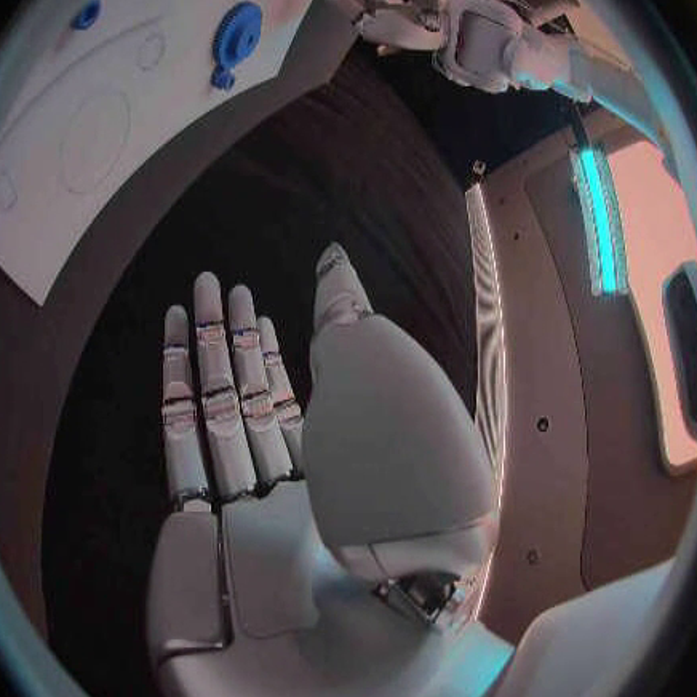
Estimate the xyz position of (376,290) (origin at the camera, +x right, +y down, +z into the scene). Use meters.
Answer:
(0.134, -0.222, 1.008)

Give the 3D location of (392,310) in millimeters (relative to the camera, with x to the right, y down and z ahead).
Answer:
(221, -150, 1063)

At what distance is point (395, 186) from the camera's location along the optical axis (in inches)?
49.65

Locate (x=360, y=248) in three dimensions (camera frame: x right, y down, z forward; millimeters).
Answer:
(60, -377, 976)

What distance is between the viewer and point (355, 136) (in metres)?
1.09

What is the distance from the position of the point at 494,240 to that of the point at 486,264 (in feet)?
0.93

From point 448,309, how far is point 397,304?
0.61 m

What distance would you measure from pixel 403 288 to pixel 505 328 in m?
1.23

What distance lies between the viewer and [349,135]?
3.478 feet

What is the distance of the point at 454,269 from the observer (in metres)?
1.65

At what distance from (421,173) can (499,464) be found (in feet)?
6.48

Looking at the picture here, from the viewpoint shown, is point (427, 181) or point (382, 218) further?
point (427, 181)

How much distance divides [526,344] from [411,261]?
1184 millimetres

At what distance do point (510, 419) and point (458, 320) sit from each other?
77.5 centimetres

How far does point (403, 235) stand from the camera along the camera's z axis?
122.6 centimetres

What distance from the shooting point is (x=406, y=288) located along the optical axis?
1166 mm

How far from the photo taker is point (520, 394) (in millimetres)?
1401

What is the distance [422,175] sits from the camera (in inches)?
62.10

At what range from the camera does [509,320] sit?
64.70 inches

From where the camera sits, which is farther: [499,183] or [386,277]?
[499,183]
